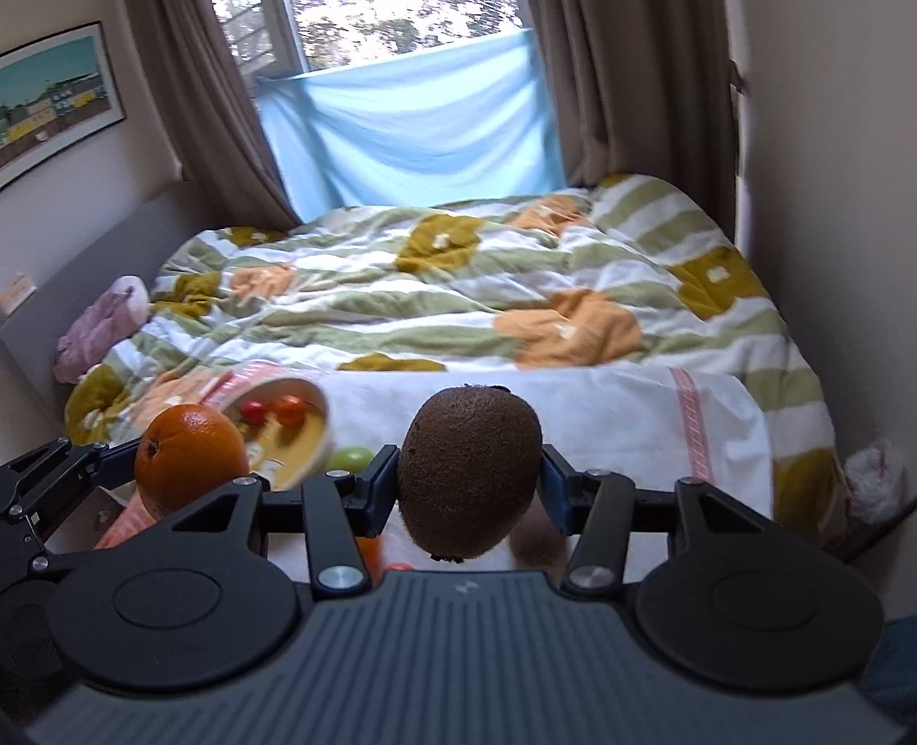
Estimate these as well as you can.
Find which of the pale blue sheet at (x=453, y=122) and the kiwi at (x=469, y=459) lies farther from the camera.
The pale blue sheet

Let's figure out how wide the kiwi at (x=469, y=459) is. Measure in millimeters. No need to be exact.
Approximately 40 mm

